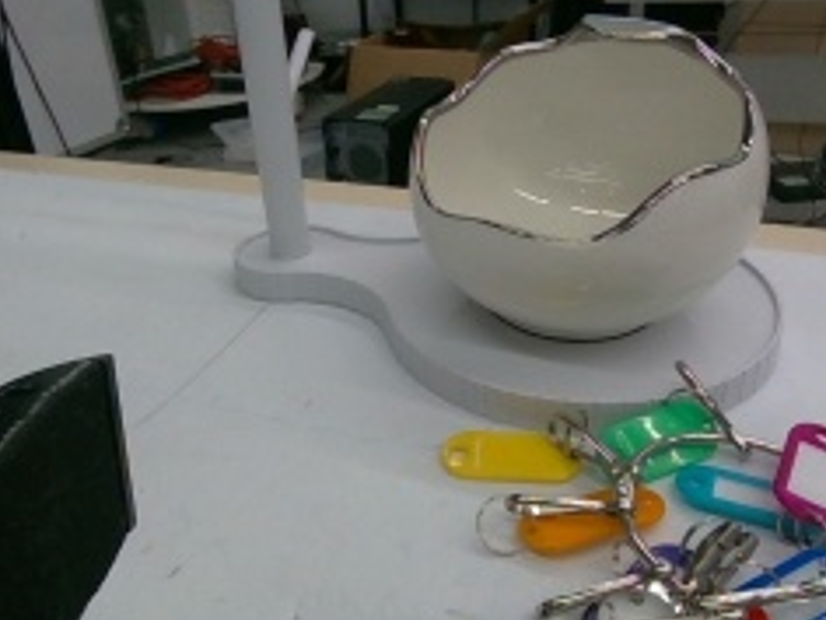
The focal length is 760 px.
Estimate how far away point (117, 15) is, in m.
2.898
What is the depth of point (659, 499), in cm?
23.8
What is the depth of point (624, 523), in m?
0.223
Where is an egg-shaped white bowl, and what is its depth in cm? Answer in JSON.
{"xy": [589, 155], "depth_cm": 33.5}
